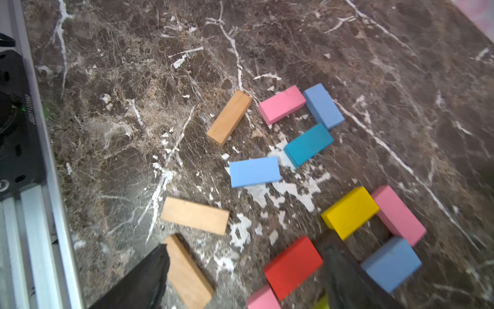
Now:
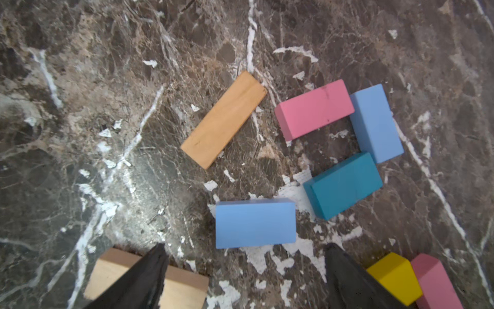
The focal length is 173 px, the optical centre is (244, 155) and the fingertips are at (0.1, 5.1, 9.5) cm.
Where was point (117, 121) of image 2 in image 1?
[171, 128]
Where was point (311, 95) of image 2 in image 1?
[277, 96]
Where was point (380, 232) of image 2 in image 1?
[344, 175]
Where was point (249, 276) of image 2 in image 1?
[256, 209]
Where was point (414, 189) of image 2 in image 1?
[363, 144]
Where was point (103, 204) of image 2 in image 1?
[165, 173]
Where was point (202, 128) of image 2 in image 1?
[217, 122]
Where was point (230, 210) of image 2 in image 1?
[237, 164]
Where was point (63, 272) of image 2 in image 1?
[145, 213]
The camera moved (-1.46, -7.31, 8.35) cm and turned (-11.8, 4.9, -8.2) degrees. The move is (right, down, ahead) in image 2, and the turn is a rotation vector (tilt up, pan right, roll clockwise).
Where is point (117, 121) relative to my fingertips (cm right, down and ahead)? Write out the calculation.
In image 1: (171, 128)
Lens distortion: small
Without the rotation = (171, 128) rotated by (11.8, -4.9, 8.2) degrees = (155, 75)
Shift in y = 75 - 121 = -46 px
Pixels from centre = 75 - 155 = -80 px
Depth = (focal length × move down - pixels from centre × move ahead) / shift = (173 × (-7.31) - (-80) × 8.35) / (-46) = (-1264.63 - (-668)) / (-46) = -596.63 / (-46) = 13.0 cm
Right of the camera ≈ -9.6 cm
Down from the camera ≈ -2.3 cm
Offset = (right, down, depth) - fingertips = (-9.6, -2.3, 13.0) - (0.1, 5.1, 9.5) = (-9.7, -7.4, 3.5) cm
If I closed now, would that point be between the fingertips? no
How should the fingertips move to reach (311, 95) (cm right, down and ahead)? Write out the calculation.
In image 1: (277, 96)
Lens distortion: small, but non-square pixels can throw off triangulation
Depth ≈ 14.1 cm
Right of the camera ≈ 5.4 cm
Down from the camera ≈ -4.5 cm
Offset = (right, down, depth) - fingertips = (5.4, -4.5, 14.1) - (0.1, 5.1, 9.5) = (5.3, -9.6, 4.6) cm
If I closed now, would that point be between the fingertips? no
